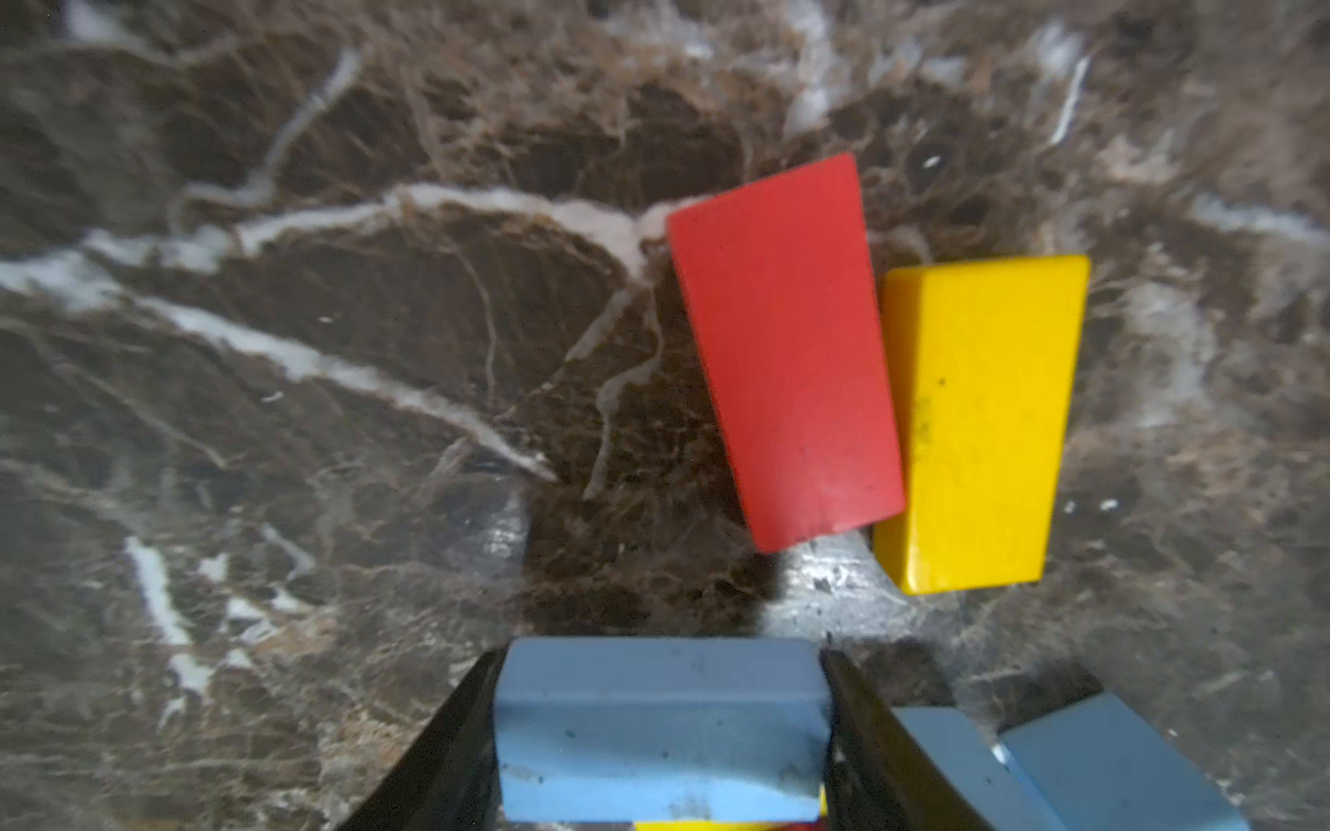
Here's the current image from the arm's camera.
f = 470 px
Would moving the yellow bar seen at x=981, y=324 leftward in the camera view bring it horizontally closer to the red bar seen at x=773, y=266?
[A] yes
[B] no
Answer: A
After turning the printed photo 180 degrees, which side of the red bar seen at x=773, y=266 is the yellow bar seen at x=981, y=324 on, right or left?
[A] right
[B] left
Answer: B
